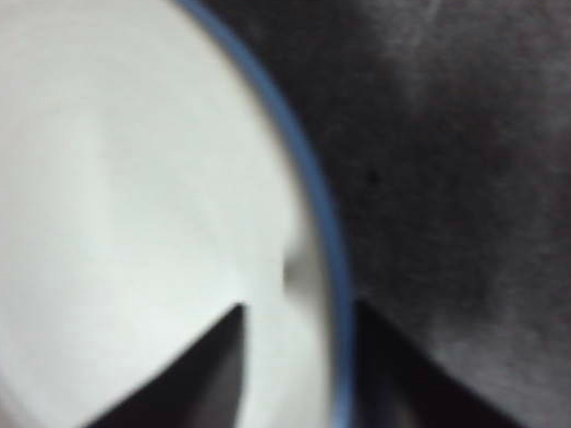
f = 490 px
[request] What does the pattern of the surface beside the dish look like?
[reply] Dark and mottled, with lighter grey patches
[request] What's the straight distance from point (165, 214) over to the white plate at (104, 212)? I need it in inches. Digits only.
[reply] 1.1
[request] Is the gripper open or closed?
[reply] The gripper is open, with a gap between its fingers.
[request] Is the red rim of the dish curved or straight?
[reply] Curved, but it's blue, not red.
